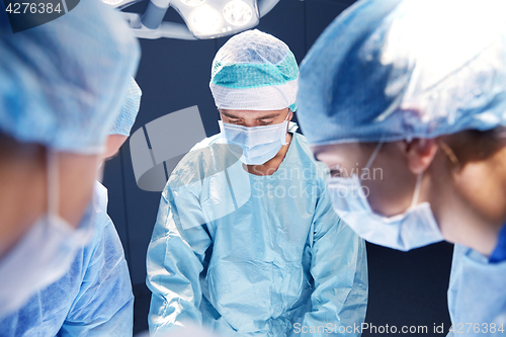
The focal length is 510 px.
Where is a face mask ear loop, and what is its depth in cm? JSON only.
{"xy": [53, 181], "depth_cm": 62.2}
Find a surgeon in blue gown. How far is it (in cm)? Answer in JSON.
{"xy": [253, 216], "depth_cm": 113.0}
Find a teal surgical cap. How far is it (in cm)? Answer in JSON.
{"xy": [254, 74], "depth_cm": 106.3}
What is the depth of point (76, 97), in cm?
61.6
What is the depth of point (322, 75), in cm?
70.5
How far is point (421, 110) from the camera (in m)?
0.67
